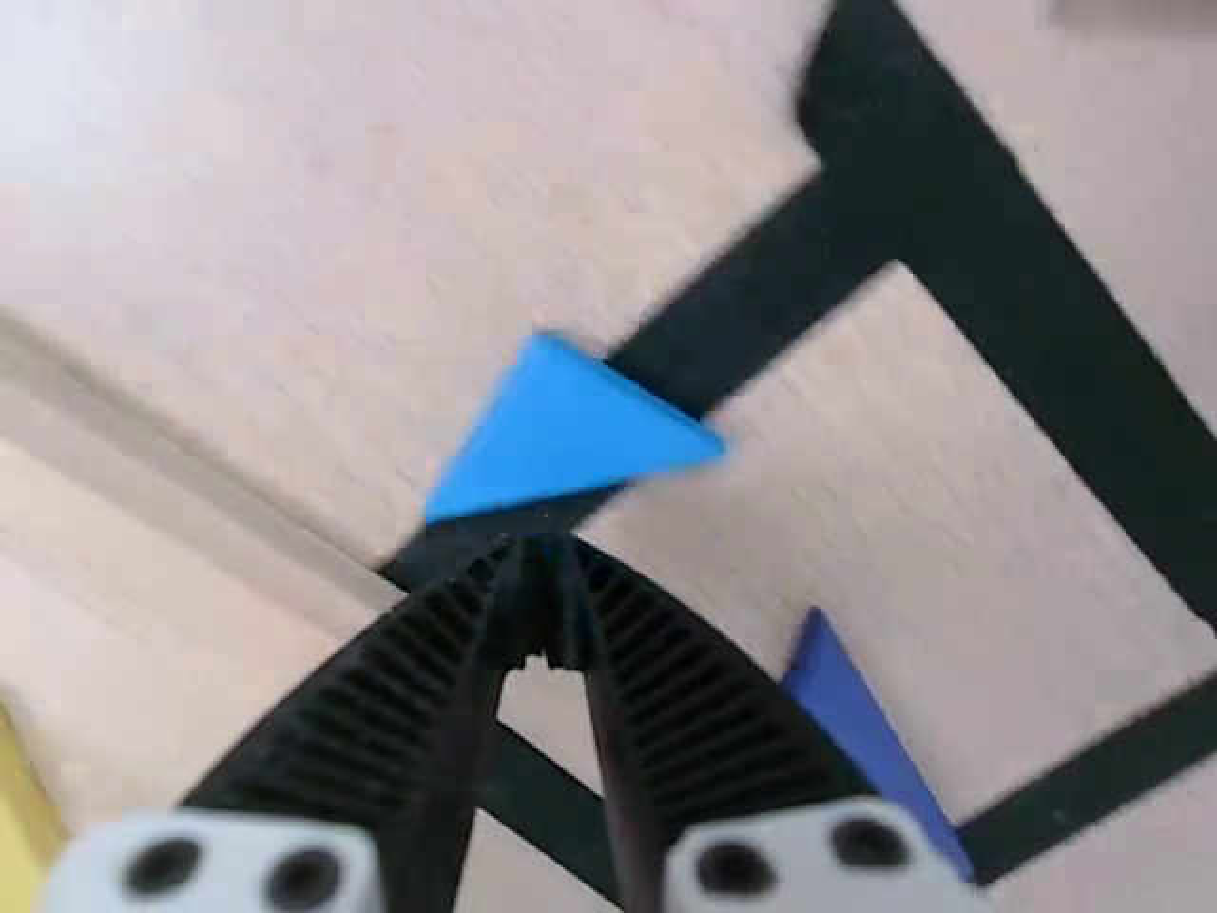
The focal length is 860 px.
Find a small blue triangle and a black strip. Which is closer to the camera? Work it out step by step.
Small blue triangle: pixel (567, 427), depth: about 13.2 cm
Black strip: pixel (1126, 765), depth: about 16.4 cm
Compare the depths: 13.2 < 16.4
Closer to the camera: small blue triangle
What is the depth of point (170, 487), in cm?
14.1
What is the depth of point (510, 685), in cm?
15.6
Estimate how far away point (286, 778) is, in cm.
8.4
